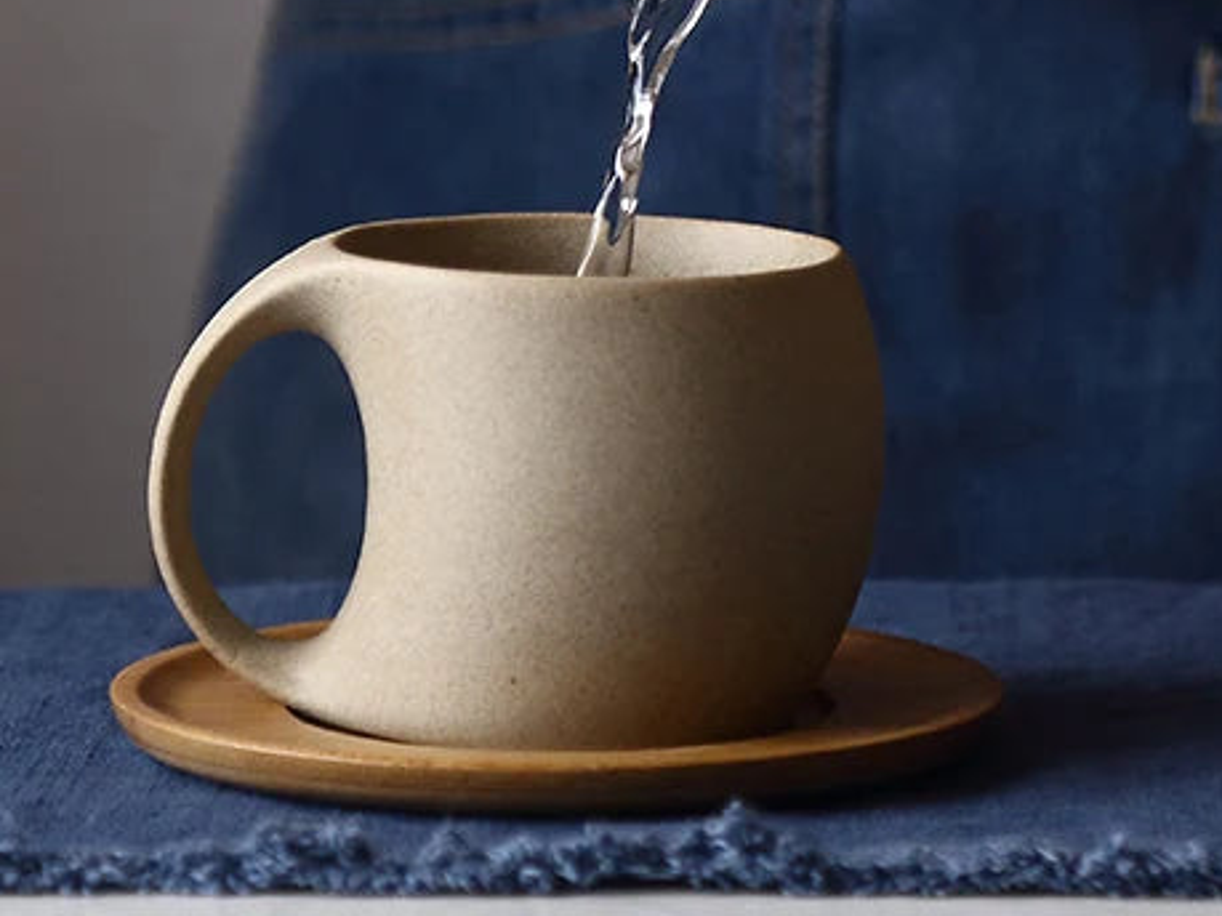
- the beige ceramic cup seen at (565, 480) width estimate: 0.120 meters.
- the wooden saucer seen at (336, 765) length estimate: 0.140 meters.
